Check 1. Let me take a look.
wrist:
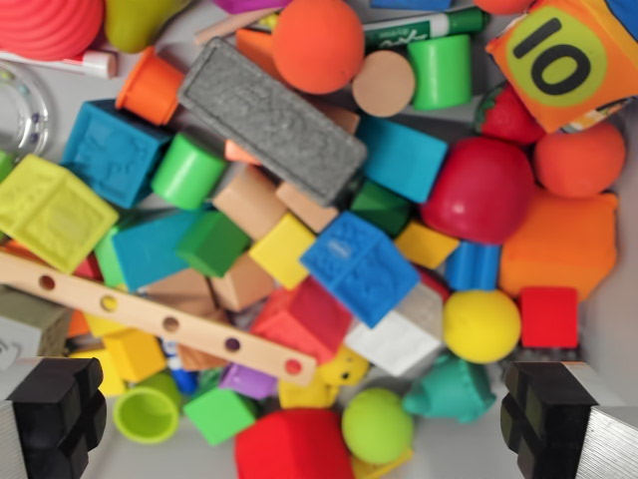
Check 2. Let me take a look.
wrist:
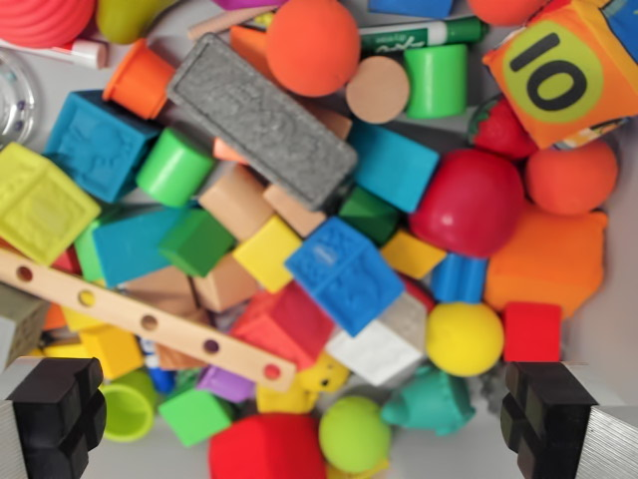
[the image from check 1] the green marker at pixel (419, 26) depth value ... 14.2 inches.
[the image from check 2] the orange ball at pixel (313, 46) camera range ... 12.0 inches.
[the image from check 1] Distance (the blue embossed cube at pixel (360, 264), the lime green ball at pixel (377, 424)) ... 6.6 inches.
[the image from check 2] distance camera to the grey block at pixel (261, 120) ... 13.2 inches.
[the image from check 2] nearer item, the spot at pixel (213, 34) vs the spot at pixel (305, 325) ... The spot at pixel (213, 34).
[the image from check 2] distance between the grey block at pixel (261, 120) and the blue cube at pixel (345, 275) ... 4.6 inches.
